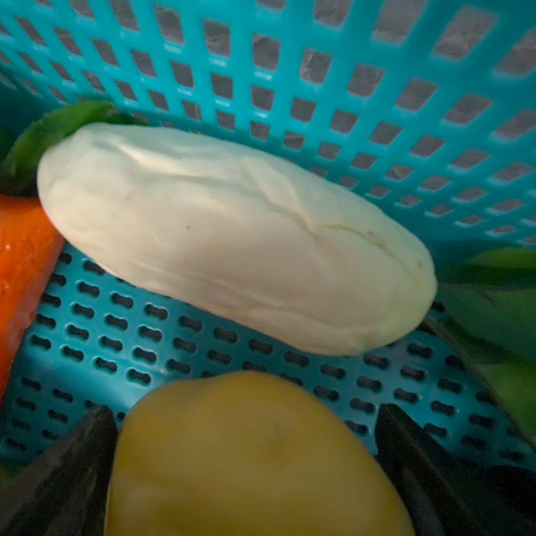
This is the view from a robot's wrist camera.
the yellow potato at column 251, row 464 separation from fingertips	3 centimeters
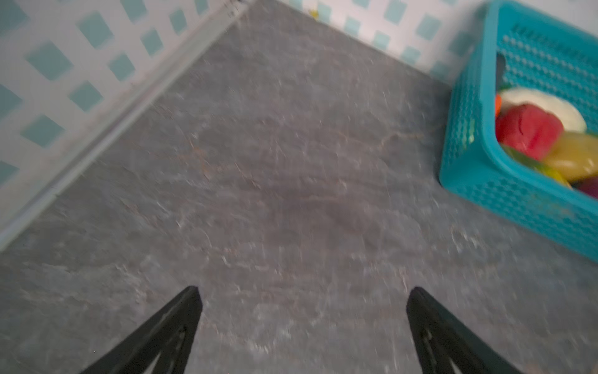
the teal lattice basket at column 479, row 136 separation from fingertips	20 centimeters
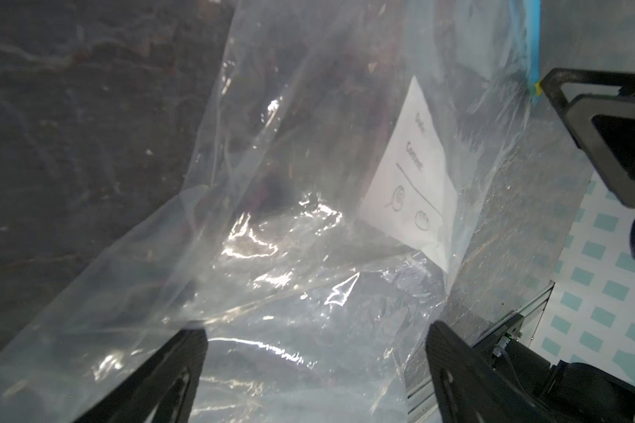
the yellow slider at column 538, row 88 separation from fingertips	30 centimeters
